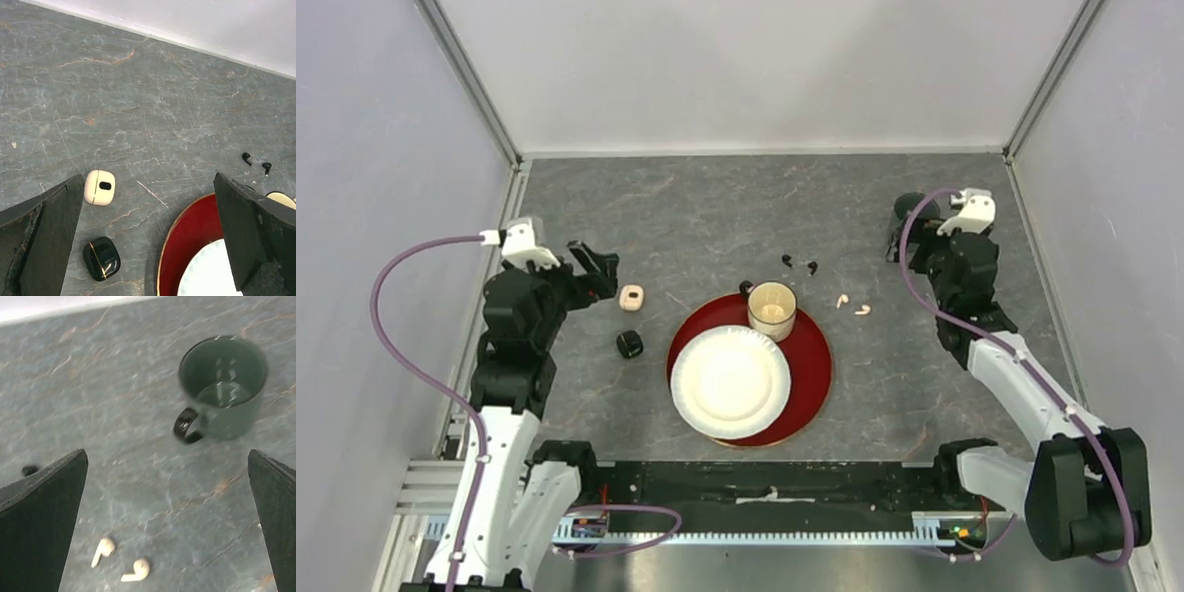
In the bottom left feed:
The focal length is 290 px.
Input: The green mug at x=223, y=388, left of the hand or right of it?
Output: Right
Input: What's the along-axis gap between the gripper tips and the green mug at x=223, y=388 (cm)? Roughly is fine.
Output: 18 centimeters
